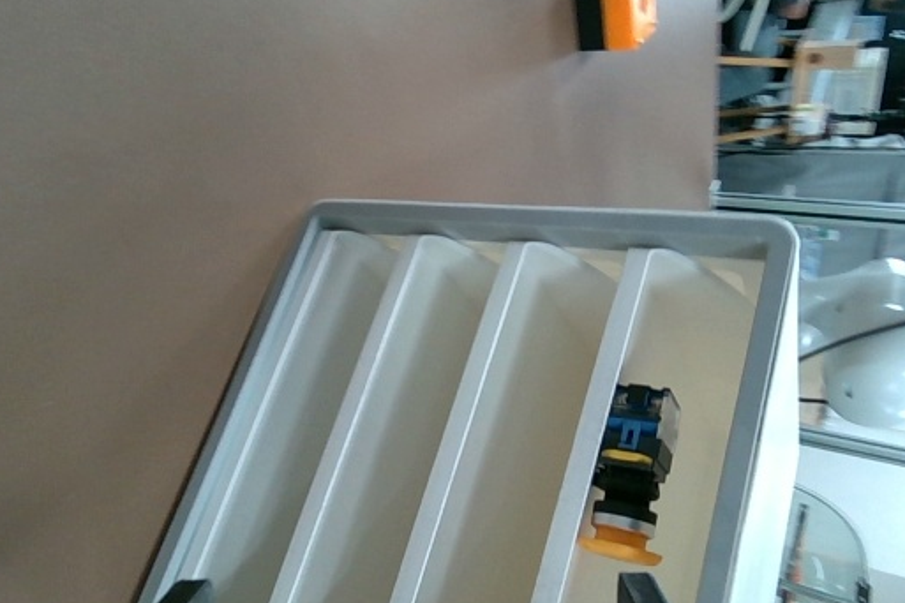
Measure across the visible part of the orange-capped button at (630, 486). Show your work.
Actual size ≈ 7.9 cm
Edge pixels: (620, 557), (646, 385)
Apparent size = √((646 − 620)² + (557 − 385)²) = 174 px
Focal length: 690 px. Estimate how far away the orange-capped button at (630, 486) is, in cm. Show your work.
Distance = focal length × actual size ÷ apparent size = 690 × 7.9 ÷ 174 = 31.3 cm
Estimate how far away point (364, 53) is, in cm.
46.6
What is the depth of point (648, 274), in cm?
32.9
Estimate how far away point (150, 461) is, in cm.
37.1
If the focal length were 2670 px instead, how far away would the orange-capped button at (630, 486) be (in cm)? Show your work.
Distance = focal length × actual size ÷ apparent size = 2670 × 7.9 ÷ 174 = 121.2 cm
